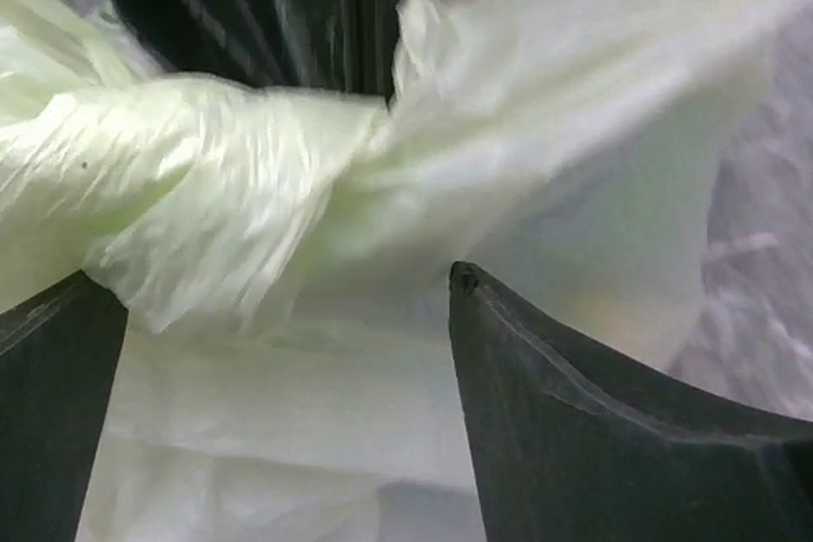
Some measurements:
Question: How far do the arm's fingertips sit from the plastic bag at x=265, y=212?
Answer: Roughly 3.9 centimeters

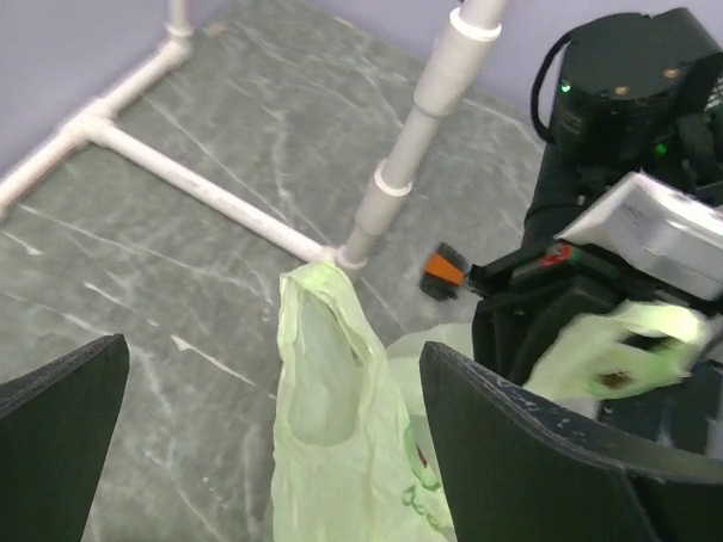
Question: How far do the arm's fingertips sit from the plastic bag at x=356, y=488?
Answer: Roughly 18.4 centimeters

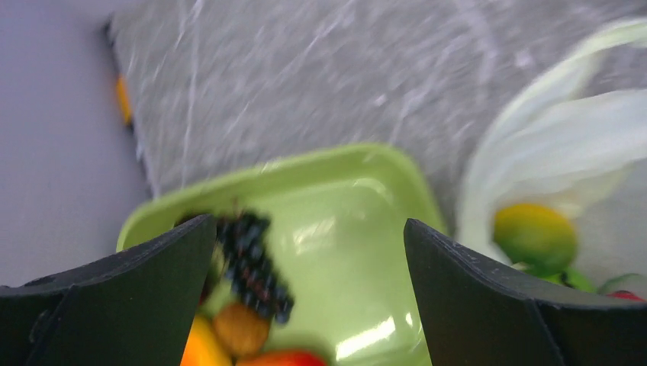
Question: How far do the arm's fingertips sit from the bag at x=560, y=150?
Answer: Roughly 19.6 centimeters

